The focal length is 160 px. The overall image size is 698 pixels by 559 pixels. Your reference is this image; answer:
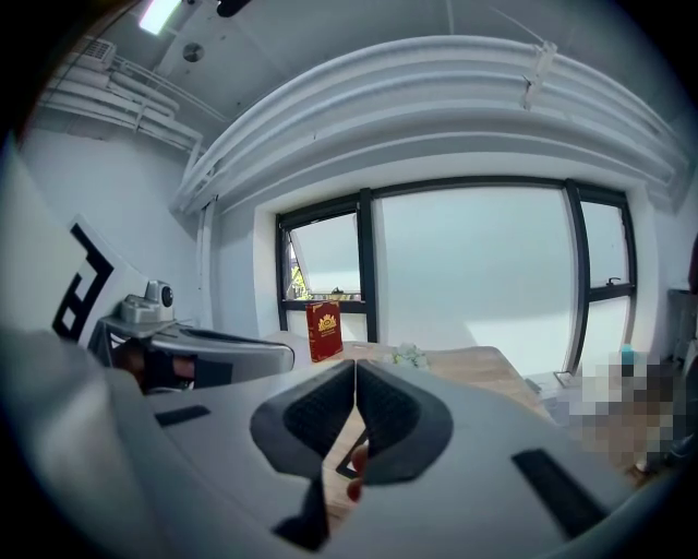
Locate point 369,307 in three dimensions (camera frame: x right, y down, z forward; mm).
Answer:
(112, 217, 1165)

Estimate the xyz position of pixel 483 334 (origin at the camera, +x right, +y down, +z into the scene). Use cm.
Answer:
(93.0, 41.1, 96.0)

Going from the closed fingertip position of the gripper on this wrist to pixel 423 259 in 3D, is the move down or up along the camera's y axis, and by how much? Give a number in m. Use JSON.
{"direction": "up", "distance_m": 0.180}

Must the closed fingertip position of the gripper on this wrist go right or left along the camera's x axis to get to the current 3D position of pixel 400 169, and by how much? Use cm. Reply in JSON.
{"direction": "right", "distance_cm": 30.4}

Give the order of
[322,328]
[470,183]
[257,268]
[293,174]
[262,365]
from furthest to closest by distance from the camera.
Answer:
[257,268] > [293,174] > [470,183] > [322,328] > [262,365]

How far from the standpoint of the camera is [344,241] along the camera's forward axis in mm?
1395

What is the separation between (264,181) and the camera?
1.212m

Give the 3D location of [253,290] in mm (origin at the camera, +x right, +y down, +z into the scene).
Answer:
(-846, 117, 1262)

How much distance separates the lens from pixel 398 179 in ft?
3.393

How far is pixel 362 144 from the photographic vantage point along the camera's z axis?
88.3 centimetres

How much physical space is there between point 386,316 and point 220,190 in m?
1.811

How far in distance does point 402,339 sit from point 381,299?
1.140ft

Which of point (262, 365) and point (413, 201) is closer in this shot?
point (262, 365)

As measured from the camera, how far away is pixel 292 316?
4.844 feet

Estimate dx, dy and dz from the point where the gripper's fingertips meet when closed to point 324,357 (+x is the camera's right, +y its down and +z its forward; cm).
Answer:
(-12.9, 32.3, 61.0)

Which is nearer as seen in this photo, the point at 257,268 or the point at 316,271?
the point at 257,268

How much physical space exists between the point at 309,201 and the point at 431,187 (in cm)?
97.6

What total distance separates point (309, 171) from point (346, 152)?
1.005 feet

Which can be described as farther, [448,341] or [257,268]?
[257,268]

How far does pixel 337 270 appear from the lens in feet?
4.784

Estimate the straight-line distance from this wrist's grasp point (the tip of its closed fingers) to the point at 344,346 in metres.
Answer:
0.819

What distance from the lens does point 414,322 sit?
1148 millimetres

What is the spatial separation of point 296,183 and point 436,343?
1.579 metres

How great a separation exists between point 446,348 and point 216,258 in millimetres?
2352

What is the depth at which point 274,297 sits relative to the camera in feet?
4.712

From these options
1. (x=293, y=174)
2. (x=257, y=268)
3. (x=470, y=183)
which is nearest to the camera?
(x=470, y=183)

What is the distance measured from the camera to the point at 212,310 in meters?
1.413
